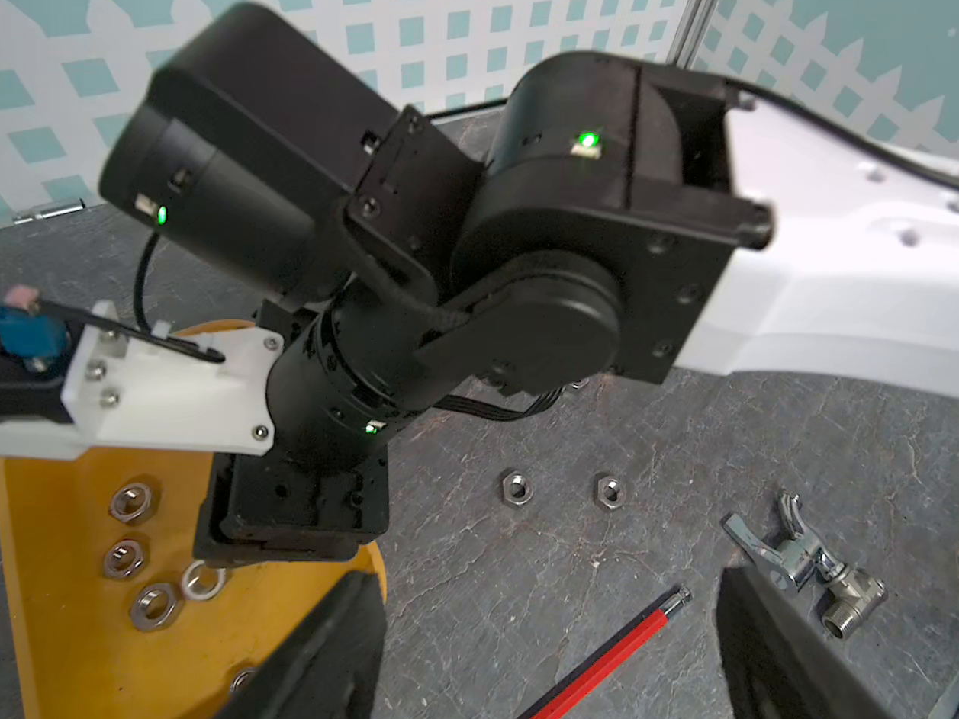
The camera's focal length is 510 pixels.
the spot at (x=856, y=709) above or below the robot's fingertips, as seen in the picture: below
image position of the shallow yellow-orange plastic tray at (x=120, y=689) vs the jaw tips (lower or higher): lower
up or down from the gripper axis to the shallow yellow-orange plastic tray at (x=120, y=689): down
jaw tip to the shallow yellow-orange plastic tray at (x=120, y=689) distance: 0.36 m
